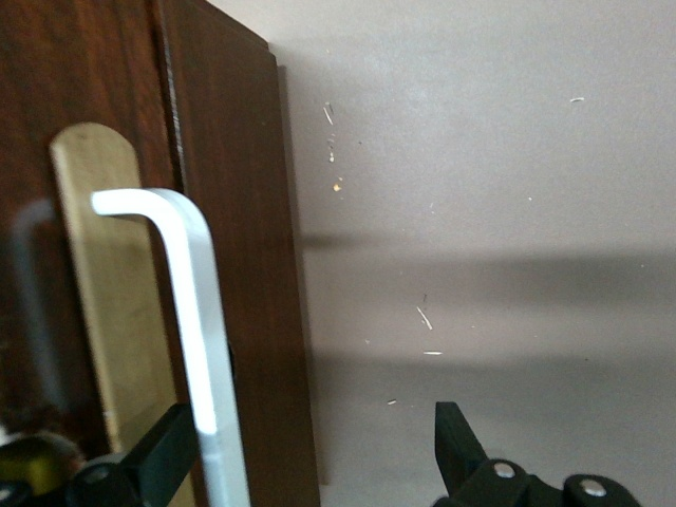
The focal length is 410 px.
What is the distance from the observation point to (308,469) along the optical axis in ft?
0.934

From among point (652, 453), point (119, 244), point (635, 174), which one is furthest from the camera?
point (652, 453)

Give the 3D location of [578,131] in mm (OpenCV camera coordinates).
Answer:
(125, -67, 215)

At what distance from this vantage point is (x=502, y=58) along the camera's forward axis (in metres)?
0.218

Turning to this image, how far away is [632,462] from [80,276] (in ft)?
0.981

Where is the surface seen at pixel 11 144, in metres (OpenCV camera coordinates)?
(-0.085, -0.029, 0.105)

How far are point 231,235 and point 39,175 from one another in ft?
0.306

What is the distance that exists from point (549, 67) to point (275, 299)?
0.644ft

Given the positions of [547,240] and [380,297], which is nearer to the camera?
[547,240]

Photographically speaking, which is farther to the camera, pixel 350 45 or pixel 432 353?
pixel 432 353

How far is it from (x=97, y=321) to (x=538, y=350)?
9.00 inches

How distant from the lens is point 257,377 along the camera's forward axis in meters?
0.220

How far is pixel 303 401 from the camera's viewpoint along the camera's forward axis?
0.280 metres

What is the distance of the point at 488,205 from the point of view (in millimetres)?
235

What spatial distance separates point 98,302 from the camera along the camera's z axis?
0.410 feet

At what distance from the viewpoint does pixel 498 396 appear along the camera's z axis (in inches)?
10.08

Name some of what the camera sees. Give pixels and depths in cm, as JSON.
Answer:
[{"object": "white handle", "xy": [200, 350], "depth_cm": 12.6}]

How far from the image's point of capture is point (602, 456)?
244mm
